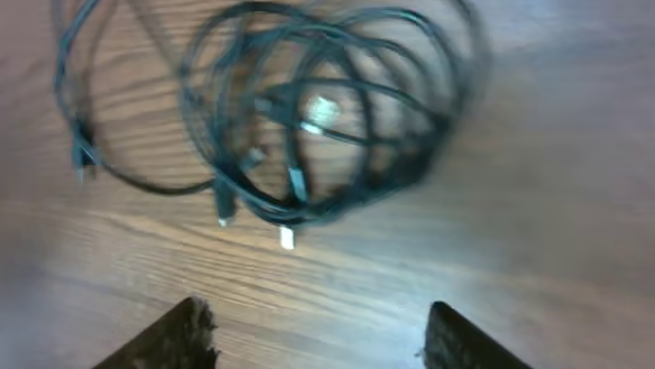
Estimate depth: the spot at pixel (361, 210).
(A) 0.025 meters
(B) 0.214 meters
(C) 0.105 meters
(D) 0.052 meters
(B)
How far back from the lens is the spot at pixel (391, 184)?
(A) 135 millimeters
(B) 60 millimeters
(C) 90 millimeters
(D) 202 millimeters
(D)
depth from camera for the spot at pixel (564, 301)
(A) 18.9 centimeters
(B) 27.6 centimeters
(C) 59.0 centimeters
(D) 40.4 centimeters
(A)
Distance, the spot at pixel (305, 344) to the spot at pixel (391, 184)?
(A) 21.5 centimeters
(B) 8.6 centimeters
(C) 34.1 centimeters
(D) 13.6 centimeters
(D)
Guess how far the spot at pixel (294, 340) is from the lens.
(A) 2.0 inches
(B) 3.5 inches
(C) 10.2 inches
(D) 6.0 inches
(C)
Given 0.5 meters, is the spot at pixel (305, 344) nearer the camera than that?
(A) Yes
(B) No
(A)
